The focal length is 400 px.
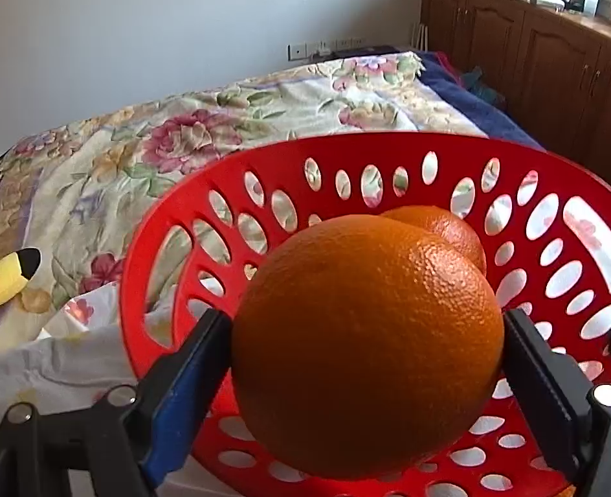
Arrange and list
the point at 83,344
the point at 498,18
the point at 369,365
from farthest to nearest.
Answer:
1. the point at 498,18
2. the point at 83,344
3. the point at 369,365

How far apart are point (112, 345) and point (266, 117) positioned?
0.860m

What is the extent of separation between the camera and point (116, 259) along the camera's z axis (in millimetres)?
670

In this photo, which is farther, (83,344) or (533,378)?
(83,344)

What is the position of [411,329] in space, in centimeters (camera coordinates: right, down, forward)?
(2.2, 1.7, 8.1)

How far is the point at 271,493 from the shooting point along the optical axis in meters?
0.107

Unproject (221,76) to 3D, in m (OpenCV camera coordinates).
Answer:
(-0.440, -0.838, 1.821)

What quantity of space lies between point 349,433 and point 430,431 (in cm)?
1.8

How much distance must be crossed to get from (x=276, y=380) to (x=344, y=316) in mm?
22

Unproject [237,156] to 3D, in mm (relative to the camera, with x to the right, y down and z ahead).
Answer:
(-40, -52, 224)

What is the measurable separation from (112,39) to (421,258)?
1942 mm

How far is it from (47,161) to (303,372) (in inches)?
42.86

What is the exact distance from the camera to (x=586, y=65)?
3.308ft

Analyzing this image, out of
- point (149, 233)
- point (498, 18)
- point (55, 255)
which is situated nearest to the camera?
point (149, 233)

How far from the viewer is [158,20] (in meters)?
1.520

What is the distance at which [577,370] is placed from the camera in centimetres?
7.1

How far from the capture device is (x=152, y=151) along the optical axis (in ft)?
3.020

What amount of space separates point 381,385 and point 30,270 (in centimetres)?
68.6

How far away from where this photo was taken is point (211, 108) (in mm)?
1036

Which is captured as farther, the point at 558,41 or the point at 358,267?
the point at 558,41

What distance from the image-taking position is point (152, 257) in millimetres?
173

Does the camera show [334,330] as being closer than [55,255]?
Yes

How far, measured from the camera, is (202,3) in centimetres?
153.1
